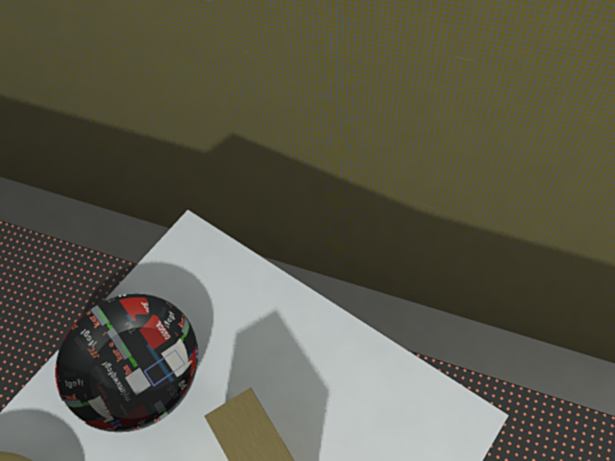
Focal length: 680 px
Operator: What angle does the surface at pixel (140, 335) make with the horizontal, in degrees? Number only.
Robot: 0
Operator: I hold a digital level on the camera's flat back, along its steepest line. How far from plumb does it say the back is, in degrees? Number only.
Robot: 60
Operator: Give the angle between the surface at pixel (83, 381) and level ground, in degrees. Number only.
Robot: 46
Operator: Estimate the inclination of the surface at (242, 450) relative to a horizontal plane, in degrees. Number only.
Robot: 0
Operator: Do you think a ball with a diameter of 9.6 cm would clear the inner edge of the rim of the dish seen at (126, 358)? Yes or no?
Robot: yes
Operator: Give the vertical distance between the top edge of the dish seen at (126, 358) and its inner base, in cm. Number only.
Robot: 4.0
